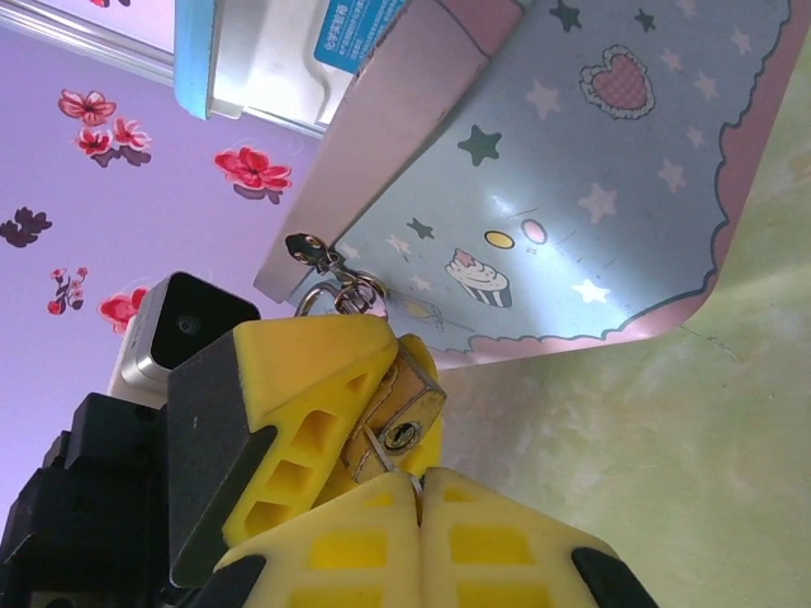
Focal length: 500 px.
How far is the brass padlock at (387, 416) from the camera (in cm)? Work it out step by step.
Actual span ~ 1.5 cm
Edges: (368, 406), (422, 436)
Span in the image = sqrt((422 - 368)**2 + (436 - 406)**2) = 62 px
Distance = focal length * actual span / span in the image = 500 * 1.5 / 62 = 12.1 cm
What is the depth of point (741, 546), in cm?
11.8
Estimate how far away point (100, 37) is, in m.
0.71
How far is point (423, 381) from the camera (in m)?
0.12
